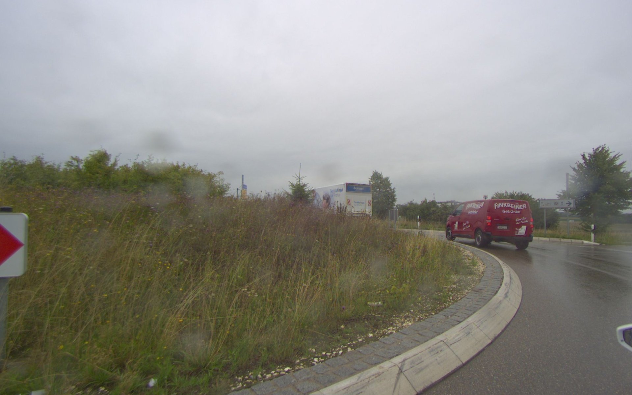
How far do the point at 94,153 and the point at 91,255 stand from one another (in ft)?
24.2

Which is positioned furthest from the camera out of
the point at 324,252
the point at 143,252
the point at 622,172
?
the point at 622,172

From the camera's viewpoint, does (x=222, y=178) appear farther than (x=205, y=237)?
Yes

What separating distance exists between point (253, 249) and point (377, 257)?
3258 millimetres

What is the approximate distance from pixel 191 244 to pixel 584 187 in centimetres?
2800

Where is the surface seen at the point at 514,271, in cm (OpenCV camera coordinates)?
(460, 161, 761)

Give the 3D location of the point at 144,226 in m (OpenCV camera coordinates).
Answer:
(-3.30, 0.49, 6.15)

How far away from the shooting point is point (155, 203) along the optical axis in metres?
6.83

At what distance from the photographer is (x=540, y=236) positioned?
19903mm

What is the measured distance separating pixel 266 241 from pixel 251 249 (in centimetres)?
126

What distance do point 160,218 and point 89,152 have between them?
7369mm

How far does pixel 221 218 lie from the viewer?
722cm

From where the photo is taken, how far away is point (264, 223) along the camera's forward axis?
786 centimetres

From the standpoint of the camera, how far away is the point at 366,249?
8299mm

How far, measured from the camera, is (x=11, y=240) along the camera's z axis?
8.82ft

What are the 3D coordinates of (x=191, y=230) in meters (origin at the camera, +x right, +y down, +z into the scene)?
(-2.43, 0.56, 6.22)

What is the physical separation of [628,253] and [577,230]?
1330cm

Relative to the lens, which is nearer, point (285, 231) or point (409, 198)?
point (285, 231)

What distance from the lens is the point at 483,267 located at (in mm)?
7155

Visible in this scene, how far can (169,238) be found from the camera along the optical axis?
5728 millimetres

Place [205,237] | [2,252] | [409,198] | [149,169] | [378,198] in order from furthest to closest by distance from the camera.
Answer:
[409,198] > [378,198] > [149,169] > [205,237] > [2,252]

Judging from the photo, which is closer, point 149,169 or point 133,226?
point 133,226

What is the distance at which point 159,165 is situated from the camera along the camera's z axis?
1092 centimetres
